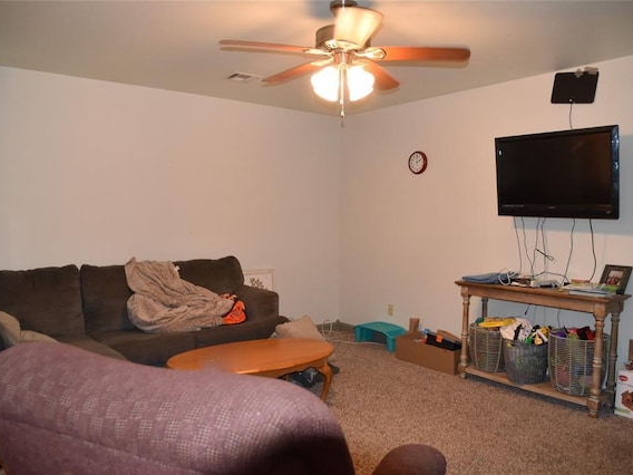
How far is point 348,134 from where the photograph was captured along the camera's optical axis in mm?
5649

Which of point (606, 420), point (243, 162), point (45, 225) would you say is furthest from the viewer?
point (243, 162)

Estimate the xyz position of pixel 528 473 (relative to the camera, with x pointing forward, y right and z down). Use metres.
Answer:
(2.53, 1.10, 1.22)

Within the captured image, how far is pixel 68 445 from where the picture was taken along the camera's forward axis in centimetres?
80

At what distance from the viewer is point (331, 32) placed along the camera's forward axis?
2.33 metres

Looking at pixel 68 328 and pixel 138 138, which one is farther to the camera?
pixel 138 138

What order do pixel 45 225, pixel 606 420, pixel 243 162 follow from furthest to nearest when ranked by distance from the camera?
1. pixel 243 162
2. pixel 45 225
3. pixel 606 420

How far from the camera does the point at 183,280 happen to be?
167 inches

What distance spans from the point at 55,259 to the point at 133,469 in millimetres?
3757

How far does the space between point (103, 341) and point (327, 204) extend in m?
2.94

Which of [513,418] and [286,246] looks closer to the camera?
[513,418]

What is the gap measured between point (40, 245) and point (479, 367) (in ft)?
11.8

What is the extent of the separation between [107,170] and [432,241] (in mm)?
3000

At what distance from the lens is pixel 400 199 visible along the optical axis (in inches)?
199

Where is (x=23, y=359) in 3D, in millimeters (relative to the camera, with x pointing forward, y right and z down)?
(889, -518, 216)

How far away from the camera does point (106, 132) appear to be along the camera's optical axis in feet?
13.8

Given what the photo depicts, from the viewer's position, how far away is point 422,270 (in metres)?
4.85

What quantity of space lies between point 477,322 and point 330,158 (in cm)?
260

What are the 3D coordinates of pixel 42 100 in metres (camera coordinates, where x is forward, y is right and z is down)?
(3.93, -2.14, -1.07)

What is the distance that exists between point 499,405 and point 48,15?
372 centimetres

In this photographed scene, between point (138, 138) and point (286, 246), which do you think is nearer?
point (138, 138)

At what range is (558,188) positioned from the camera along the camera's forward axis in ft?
11.7

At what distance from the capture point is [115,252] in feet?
14.1
